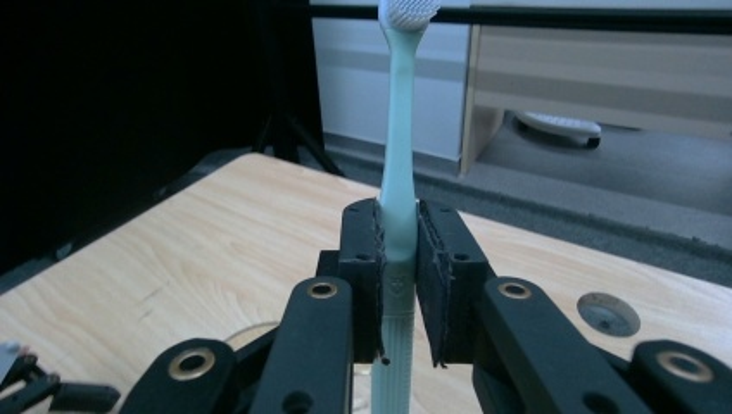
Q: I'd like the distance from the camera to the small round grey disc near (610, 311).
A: About 0.349 meters from the camera.
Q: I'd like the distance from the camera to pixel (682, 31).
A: About 0.795 meters from the camera.
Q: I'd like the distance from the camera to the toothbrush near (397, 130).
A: About 0.099 meters from the camera.
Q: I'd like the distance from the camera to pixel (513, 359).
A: About 0.058 meters from the camera.
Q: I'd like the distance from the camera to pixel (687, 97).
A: About 1.103 meters from the camera.
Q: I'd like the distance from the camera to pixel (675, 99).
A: About 1.121 meters from the camera.
